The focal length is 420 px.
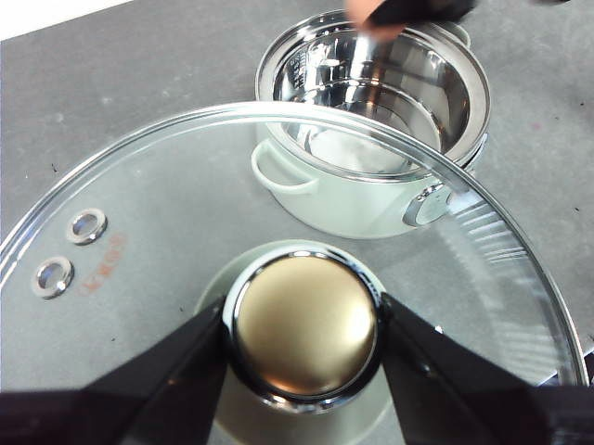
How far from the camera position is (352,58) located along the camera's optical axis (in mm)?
513

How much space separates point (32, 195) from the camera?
0.525m

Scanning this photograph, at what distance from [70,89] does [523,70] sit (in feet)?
2.193

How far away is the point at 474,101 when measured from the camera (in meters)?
0.434

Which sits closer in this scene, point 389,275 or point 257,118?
point 257,118

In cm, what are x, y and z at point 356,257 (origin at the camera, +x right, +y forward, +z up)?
(6.1, 48.2, -3.9)

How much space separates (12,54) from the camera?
0.650m

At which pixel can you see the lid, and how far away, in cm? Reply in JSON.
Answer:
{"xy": [140, 212], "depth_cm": 50.0}

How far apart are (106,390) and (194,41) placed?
0.684 meters

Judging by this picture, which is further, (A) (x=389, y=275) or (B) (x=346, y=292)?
(A) (x=389, y=275)

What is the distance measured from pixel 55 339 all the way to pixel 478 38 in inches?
27.97

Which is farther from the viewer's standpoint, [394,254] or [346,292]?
[394,254]

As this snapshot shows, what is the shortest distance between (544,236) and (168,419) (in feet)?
1.710

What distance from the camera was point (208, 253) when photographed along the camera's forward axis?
19.08 inches

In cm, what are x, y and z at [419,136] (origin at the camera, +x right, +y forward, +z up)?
(14.3, 52.0, 10.7)

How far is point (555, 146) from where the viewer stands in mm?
566

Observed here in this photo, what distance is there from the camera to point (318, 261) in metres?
0.114

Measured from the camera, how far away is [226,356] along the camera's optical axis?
114 mm
